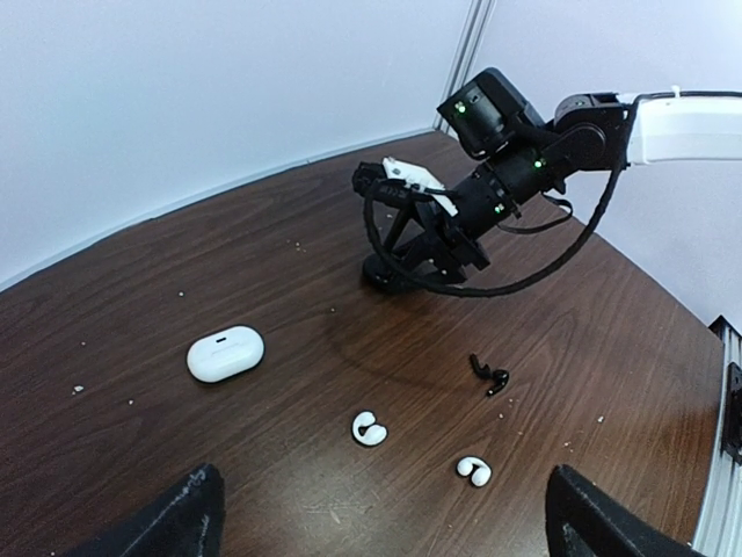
With respect to the gripper tips, the lateral displacement of the white earbud @ [375, 434] is 0.8 centimetres to the left.
Only counting the approach direction, the white earbud @ [375, 434] is forward of the fingertip plane by 15.7 centimetres.
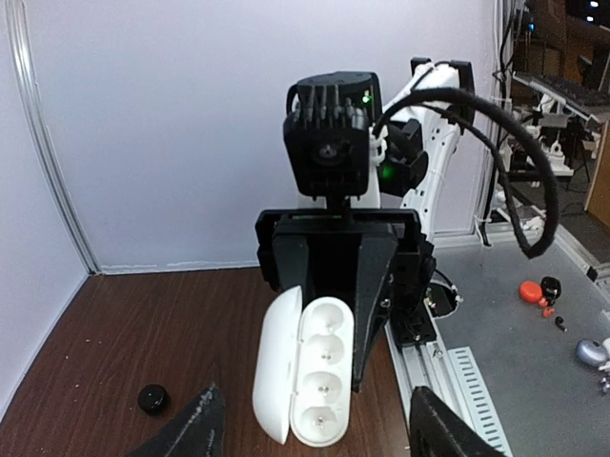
With respect to the gripper tips, the lateral displacement of the case is 0.6 centimetres to the left.
Only counting the approach direction, the case is forward of the fingertip plane by 1.7 centimetres.
